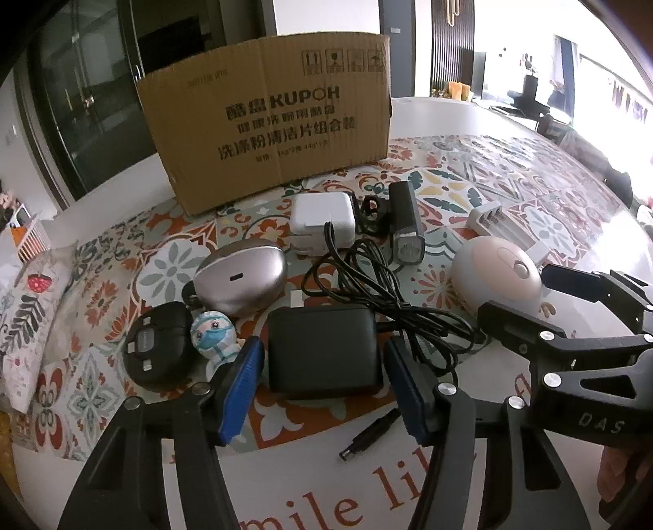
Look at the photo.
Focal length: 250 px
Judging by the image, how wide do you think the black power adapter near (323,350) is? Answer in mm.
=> 50 mm
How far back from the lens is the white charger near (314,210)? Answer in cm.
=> 16.8 cm
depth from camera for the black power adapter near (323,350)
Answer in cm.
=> 10.8 cm
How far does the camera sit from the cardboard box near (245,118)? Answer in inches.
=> 6.8 in
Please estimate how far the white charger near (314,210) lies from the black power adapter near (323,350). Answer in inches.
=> 3.9 in
